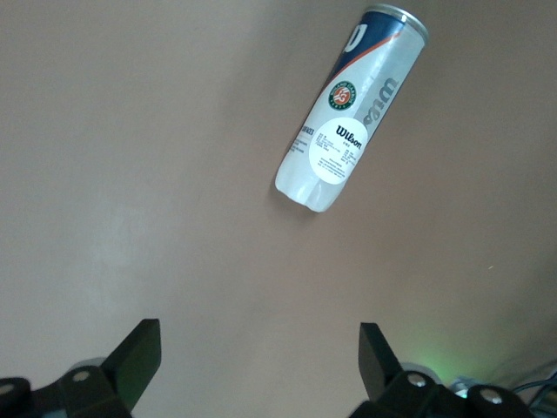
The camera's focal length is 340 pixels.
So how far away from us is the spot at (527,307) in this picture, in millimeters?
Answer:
Roughly 572mm.
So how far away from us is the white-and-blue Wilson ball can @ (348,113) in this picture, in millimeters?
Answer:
Roughly 339mm.
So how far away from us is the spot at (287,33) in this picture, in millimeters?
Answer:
Roughly 372mm.
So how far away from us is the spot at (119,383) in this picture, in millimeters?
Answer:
Roughly 114mm.
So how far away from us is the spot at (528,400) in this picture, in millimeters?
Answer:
Roughly 612mm.
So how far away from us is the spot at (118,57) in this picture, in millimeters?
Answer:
Roughly 347mm.
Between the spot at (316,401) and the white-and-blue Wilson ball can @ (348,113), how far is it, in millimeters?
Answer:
Looks like 455mm.
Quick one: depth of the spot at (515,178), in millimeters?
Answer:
I'd say 487mm.
